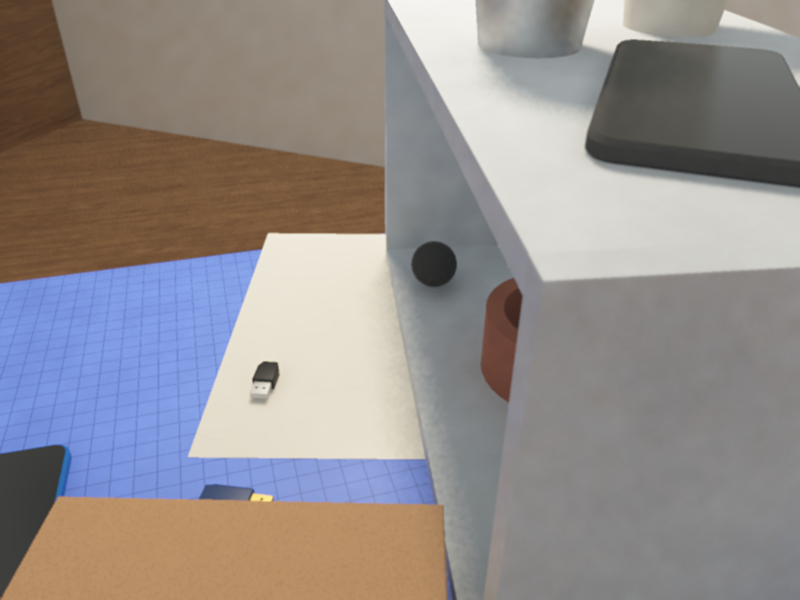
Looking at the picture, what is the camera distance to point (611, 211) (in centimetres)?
19.2

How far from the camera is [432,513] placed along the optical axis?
0.977 ft

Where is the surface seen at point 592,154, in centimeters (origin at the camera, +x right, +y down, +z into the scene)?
(6.5, -4.9, 22.4)

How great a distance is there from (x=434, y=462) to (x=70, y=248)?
2335 mm

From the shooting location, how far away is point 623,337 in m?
0.172

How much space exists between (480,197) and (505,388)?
0.232 meters

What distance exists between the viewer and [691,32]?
0.381 meters

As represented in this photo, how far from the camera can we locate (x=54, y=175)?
2.921m

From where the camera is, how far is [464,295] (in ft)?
1.776

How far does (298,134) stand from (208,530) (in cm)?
297.6

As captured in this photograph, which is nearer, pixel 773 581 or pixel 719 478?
pixel 719 478

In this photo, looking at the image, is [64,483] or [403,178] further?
[403,178]

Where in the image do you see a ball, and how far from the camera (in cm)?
(434, 264), 52.7 cm

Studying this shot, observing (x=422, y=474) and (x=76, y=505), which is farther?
(x=422, y=474)

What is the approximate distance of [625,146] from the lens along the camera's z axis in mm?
216

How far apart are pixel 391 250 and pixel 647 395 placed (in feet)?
1.415

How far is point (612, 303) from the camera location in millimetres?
165

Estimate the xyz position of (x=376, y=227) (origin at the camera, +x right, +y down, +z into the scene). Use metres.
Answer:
(-0.089, -0.275, 2.532)
